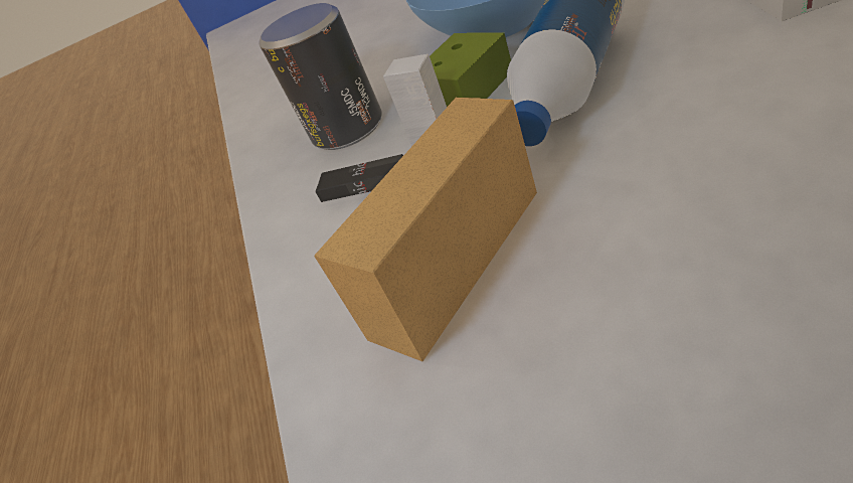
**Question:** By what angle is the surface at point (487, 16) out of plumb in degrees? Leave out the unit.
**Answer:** 28

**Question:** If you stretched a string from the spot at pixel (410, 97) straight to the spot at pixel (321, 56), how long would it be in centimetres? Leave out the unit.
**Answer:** 8.6

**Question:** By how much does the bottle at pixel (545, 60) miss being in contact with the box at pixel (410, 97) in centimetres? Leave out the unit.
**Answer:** 5.5

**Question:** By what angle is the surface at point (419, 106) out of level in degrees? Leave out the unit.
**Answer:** 90

